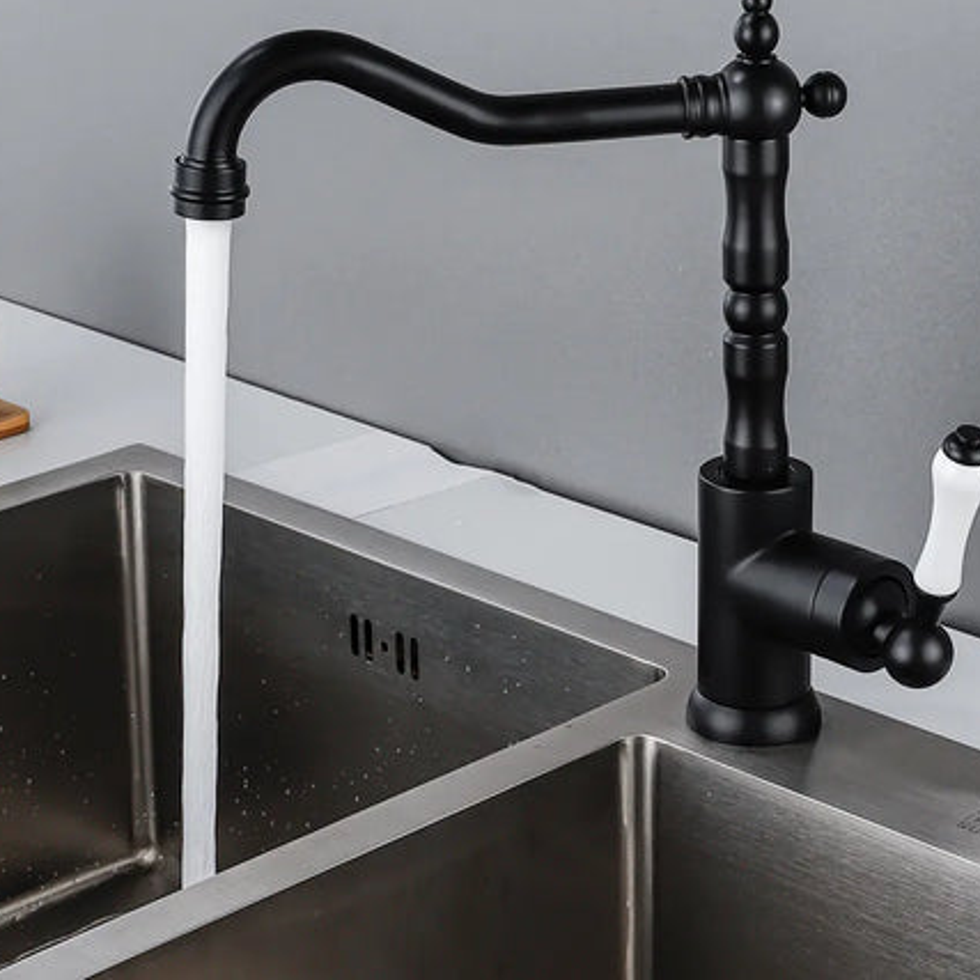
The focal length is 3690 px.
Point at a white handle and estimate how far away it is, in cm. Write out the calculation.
Position in the image: (953, 515)
Edge pixels: (932, 595), (974, 430)
Size in pixels = sqrt((974 - 932)^2 + (595 - 430)^2) = 170 px
Real size ≈ 6.5 cm
Depth = focal length * real size / size in pixels = 3690 * 6.5 / 170 = 141.1 cm
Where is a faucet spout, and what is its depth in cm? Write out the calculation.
Position in the image: (416, 99)
Edge pixels: (191, 122), (719, 95)
Size in pixels = sqrt((719 - 191)^2 + (122 - 95)^2) = 529 px
Real size ≈ 20.2 cm
Depth = focal length * real size / size in pixels = 3690 * 20.2 / 529 = 140.9 cm
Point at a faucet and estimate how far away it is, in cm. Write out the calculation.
Position in the image: (751, 476)
Edge pixels: (345, 35), (937, 675)
Size in pixels = sqrt((937 - 345)^2 + (675 - 35)^2) = 872 px
Real size ≈ 33.7 cm
Depth = focal length * real size / size in pixels = 3690 * 33.7 / 872 = 142.6 cm
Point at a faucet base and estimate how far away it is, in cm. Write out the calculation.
Position in the image: (756, 721)
Edge pixels: (689, 721), (820, 721)
Size in pixels = 820 - 689 = 131 px
Real size ≈ 5.2 cm
Depth = focal length * real size / size in pixels = 3690 * 5.2 / 131 = 146.5 cm
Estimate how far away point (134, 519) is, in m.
1.800
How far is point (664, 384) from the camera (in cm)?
172.1
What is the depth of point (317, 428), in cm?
190.0
